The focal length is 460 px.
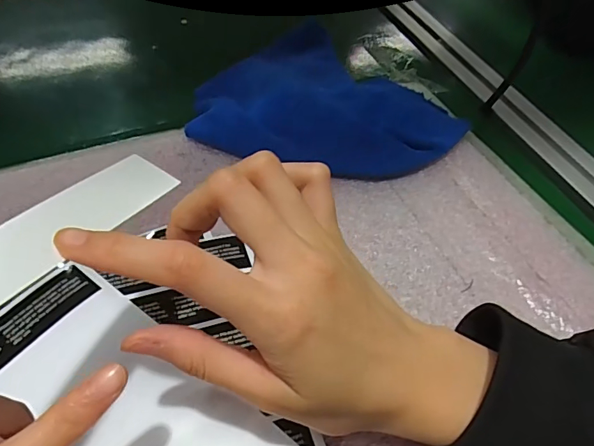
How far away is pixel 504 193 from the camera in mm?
321

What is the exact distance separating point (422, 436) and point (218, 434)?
8.8cm

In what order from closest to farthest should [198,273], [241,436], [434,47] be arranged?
[198,273], [241,436], [434,47]

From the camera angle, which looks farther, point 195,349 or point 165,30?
point 165,30

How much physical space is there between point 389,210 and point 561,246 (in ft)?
0.370

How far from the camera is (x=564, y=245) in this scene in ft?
0.980

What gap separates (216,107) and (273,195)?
0.627 feet

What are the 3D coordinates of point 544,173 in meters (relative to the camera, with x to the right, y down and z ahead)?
(0.195, -0.039, 0.361)

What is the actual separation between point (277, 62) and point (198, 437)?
0.293 meters

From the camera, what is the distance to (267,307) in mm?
149

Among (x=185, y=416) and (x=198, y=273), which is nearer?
(x=198, y=273)

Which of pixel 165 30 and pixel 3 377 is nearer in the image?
pixel 3 377

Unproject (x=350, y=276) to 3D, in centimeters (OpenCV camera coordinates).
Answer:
(2.1, 2.0, 17.5)

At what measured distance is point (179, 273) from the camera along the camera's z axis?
0.138m

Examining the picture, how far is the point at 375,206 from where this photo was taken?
0.311m

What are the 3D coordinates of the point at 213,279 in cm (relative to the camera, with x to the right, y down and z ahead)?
(-2.6, 1.8, 14.3)

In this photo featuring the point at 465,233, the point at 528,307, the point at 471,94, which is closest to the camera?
the point at 528,307

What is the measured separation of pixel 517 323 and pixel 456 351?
0.124ft

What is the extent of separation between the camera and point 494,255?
28.9 cm

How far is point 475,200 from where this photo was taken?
314 mm

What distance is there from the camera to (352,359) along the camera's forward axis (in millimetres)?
166

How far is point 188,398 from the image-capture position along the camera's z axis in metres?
0.213
